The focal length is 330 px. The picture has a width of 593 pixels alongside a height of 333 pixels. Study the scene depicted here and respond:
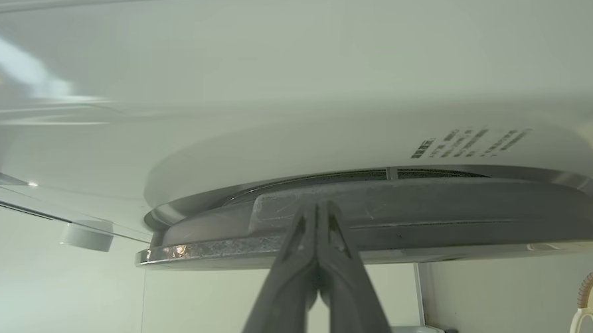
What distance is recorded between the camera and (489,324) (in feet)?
2.750

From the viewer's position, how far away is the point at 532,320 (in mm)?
677

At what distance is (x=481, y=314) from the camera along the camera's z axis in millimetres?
880

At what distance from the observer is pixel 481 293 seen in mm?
881

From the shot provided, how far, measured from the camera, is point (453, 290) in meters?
1.005

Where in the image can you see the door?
(461, 222)
